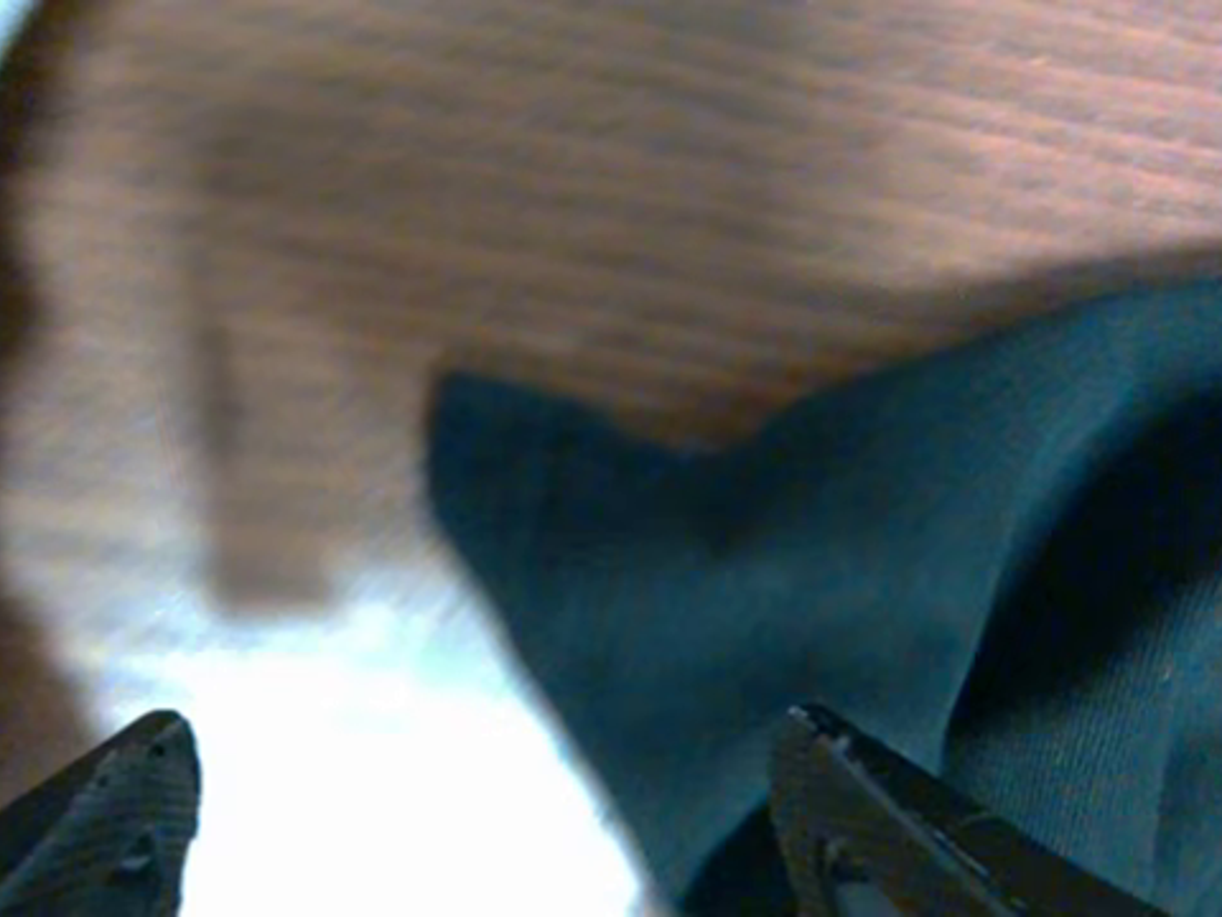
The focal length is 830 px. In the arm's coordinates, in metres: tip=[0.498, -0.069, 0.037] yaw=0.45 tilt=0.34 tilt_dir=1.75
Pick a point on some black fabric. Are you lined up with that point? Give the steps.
Black fabric: pixel (976, 561)
Going straight down, the gripper lands at: (457, 627)
Gap right in the picture ~ 0.087 m
Gap up in the picture ~ 0.011 m
Picture right, in the arm's axes = (cos(yaw), sin(yaw)) = (cos(0.45), sin(0.45)) = (0.900, 0.435)
Picture up, in the arm's axes = (-sin(yaw), cos(yaw)) = (-0.435, 0.900)
Move = gap right * picture right + gap up * picture up = 0.087 * (0.900, 0.435) + 0.011 * (-0.435, 0.900) = (0.074, 0.048) m
New position = tip + move = (0.498, -0.069) + (0.074, 0.048) = (0.572, -0.021) m
Distance to move = sqrt(0.074**2 + 0.048**2) = 0.088 m
Lined up (within 0.02 m)? 0.088 >= 0.02, so no
